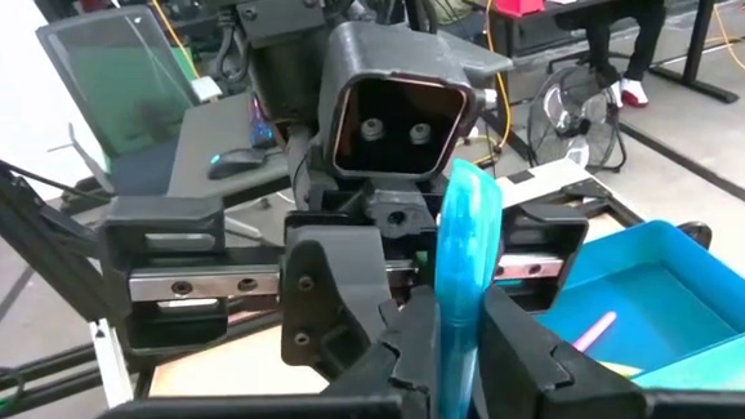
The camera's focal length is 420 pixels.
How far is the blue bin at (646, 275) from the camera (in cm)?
51.7
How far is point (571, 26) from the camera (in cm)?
254.1
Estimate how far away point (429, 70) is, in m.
0.14
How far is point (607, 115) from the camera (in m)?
2.09
